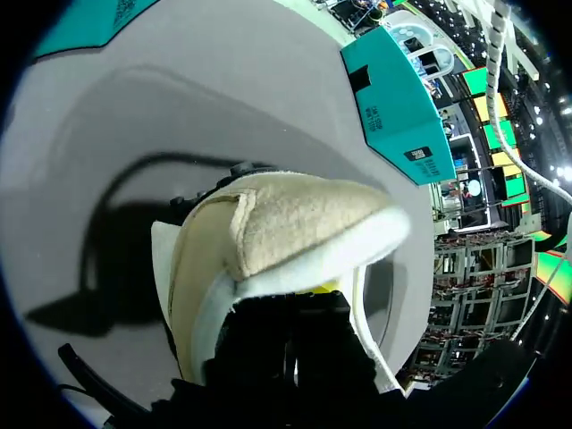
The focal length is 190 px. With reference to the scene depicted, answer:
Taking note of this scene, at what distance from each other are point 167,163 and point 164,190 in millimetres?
20

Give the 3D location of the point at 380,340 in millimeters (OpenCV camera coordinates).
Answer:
(167, 249, 256)

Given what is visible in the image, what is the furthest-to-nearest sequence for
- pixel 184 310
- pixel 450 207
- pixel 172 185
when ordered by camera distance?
1. pixel 450 207
2. pixel 172 185
3. pixel 184 310

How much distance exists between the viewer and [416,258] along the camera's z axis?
413mm

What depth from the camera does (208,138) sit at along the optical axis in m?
0.13

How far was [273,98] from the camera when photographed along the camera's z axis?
0.598ft

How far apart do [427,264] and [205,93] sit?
2.428 feet

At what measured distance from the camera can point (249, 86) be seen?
0.17 metres

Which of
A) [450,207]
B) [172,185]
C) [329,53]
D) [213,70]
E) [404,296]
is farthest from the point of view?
[450,207]

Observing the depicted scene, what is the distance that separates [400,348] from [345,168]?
19.73 inches

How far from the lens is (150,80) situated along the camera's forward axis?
10.1 centimetres

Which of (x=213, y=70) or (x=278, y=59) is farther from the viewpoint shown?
(x=278, y=59)

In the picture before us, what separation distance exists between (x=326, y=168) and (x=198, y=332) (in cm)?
20.0

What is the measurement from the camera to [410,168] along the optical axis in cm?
38.2

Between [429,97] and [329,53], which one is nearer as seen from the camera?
[429,97]

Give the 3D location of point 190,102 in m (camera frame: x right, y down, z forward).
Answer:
(-0.083, -0.086, 0.125)

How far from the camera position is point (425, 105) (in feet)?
0.67

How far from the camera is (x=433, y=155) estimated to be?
0.30 metres

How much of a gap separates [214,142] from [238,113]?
40mm

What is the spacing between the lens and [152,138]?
0.10m

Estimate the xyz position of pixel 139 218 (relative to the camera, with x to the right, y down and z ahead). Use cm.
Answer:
(-9.8, 0.8, 9.5)

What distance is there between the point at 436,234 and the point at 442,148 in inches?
179.86

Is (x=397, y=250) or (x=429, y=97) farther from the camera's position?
(x=397, y=250)
